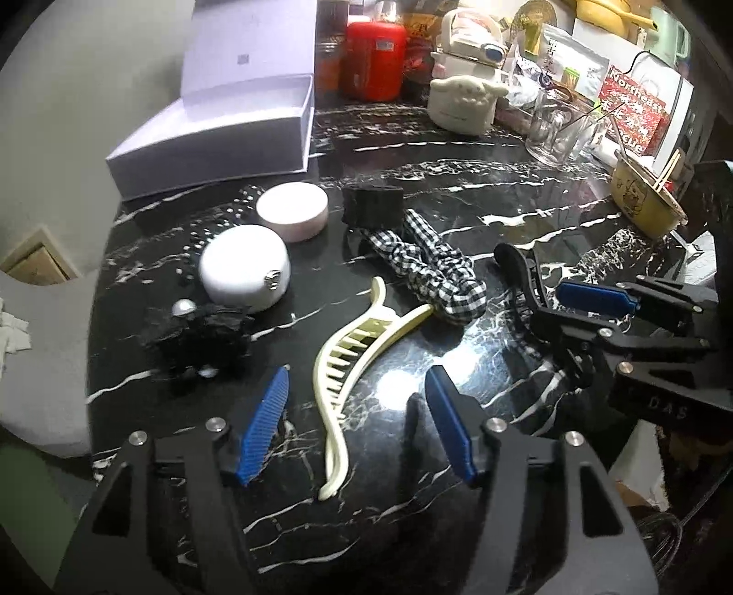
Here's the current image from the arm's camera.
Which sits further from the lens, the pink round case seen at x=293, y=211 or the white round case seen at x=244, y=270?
The pink round case.

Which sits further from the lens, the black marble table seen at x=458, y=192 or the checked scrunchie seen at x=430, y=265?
The black marble table.

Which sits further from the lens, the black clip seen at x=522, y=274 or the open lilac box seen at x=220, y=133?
The open lilac box.

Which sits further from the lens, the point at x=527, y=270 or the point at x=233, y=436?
The point at x=527, y=270.

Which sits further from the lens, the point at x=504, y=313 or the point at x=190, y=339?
The point at x=504, y=313.

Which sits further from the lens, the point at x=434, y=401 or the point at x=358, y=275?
The point at x=358, y=275.

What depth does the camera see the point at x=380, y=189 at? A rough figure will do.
0.17m.

